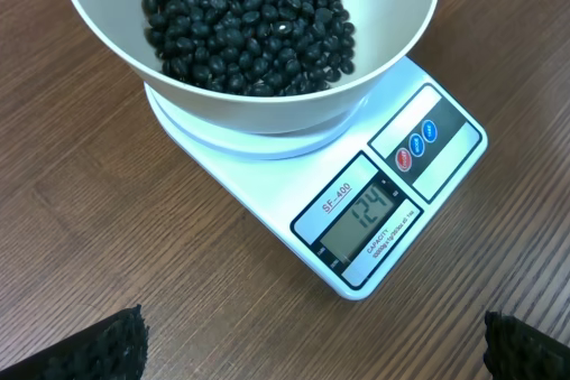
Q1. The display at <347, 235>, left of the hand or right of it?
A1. Right, that's it.

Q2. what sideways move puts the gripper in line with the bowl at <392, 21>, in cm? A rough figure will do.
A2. 4 cm to the right, roughly.

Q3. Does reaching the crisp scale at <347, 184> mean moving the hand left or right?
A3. From what I can see, right.

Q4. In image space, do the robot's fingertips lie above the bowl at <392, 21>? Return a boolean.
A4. False.

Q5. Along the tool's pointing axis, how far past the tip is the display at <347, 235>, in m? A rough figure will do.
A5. The display at <347, 235> is 0.12 m ahead.

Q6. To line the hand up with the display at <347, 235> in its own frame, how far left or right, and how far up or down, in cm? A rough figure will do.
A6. It's 1 cm to the right and 4 cm down in the gripper's frame.

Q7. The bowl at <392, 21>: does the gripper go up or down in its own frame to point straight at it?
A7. To aim directly at the bowl at <392, 21>, the end effector must shift, in its own frame, up.

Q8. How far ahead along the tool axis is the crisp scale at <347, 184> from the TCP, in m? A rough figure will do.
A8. 0.13 m or so.

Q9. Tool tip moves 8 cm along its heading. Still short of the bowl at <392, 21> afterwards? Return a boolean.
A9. True

